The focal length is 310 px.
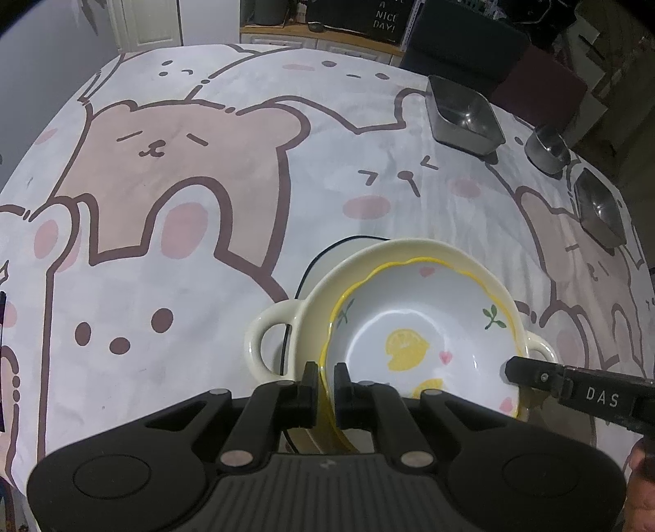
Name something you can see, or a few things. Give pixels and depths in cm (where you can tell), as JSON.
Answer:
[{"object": "white plate", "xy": [348, 247]}, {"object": "cartoon bear tablecloth", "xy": [184, 172], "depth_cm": 27.0}, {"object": "white lemon bowl", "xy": [421, 327], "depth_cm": 21.8}, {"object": "round steel bowl", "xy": [547, 145]}, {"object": "cream two-handled bowl", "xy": [286, 323]}]

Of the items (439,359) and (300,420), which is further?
(439,359)

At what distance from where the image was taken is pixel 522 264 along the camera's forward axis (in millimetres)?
296

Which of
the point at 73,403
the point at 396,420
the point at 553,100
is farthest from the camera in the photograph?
the point at 553,100

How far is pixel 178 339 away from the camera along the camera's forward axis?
0.218 metres

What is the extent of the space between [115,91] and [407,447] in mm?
559

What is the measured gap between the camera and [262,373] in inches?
6.14

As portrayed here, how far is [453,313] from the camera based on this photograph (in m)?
0.218

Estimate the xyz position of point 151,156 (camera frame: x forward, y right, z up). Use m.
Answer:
(0.272, -0.194, 0.158)

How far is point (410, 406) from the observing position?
94 millimetres

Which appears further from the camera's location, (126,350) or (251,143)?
(251,143)

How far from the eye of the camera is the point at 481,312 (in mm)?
209

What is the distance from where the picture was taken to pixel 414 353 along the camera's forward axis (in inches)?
8.30

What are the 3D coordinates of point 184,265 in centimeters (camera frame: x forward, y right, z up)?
(23.9, -12.0, 2.8)

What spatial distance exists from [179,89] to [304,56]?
0.679 ft

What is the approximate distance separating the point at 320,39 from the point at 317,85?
1674 mm

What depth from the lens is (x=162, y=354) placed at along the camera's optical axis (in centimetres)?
21.2

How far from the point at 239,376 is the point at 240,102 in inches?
12.91
